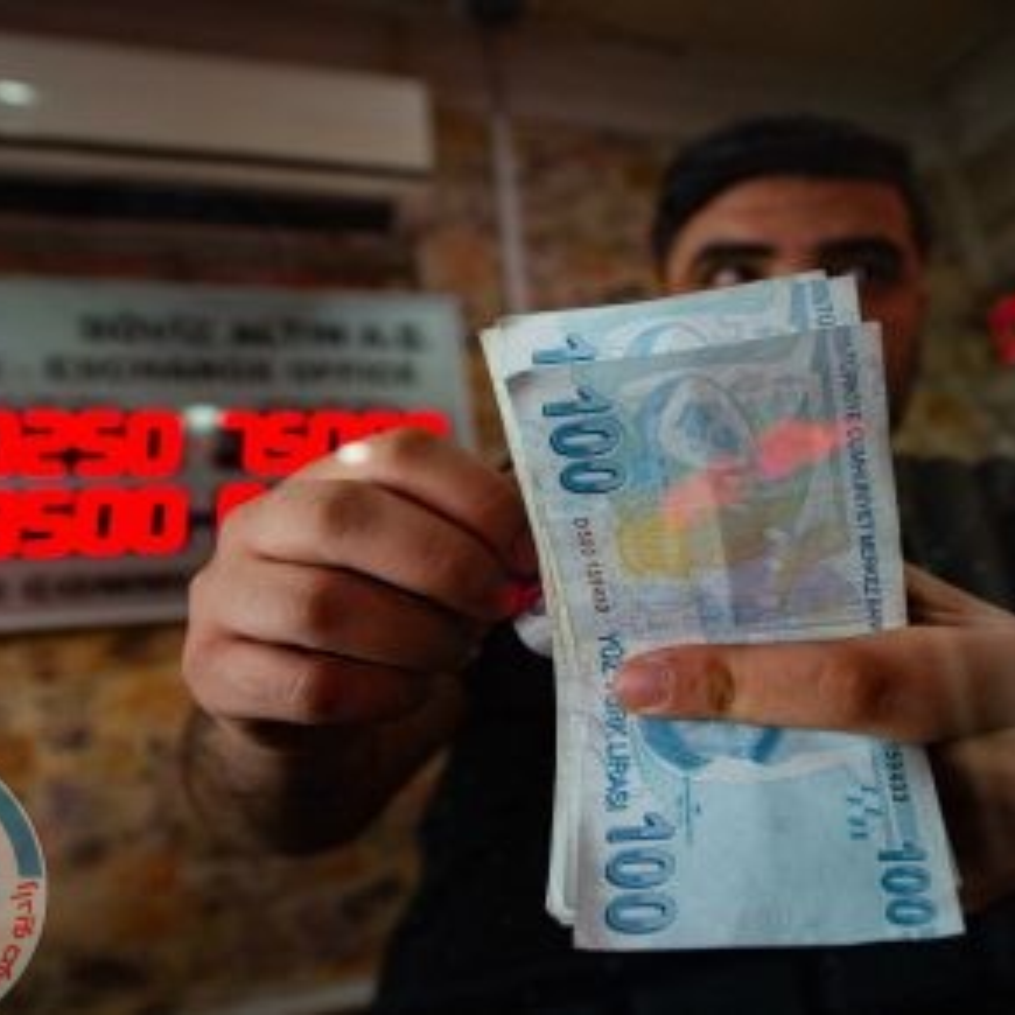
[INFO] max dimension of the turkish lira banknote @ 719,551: 5 in.
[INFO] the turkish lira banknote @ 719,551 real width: 3 in.
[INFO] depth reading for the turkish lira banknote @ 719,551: 10 in.
